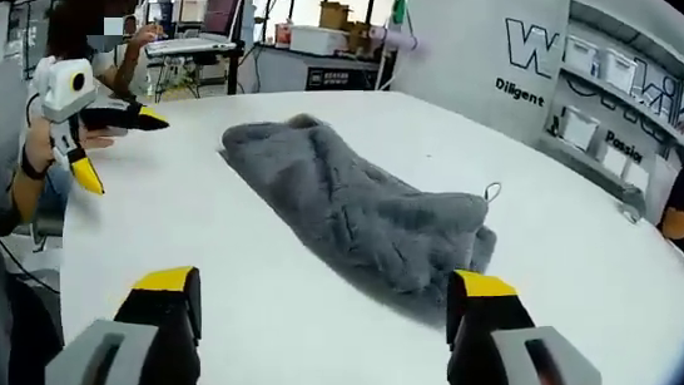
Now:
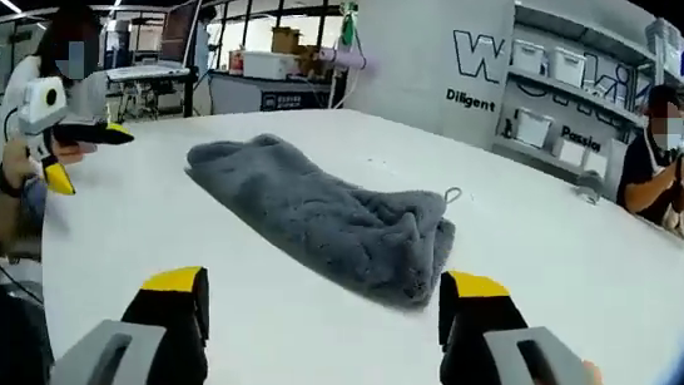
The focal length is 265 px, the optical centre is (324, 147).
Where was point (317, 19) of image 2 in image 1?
out of view
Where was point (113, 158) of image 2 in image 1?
[145, 140]
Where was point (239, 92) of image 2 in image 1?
[286, 66]
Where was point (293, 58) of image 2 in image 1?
[342, 34]
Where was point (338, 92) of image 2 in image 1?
[386, 72]
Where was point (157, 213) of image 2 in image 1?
[190, 209]
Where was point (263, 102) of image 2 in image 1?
[309, 77]
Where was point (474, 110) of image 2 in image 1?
[522, 103]
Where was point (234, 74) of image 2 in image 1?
[281, 47]
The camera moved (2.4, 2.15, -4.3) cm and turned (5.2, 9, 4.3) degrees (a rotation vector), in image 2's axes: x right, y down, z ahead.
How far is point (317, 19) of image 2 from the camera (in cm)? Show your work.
Same point in image 1: out of view, so can't triangulate
Depth ≈ 399.2 cm
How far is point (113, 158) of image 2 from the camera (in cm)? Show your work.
Same point in image 1: (145, 140)
Lens distortion: too large to triangulate
Depth ≈ 36.7 cm
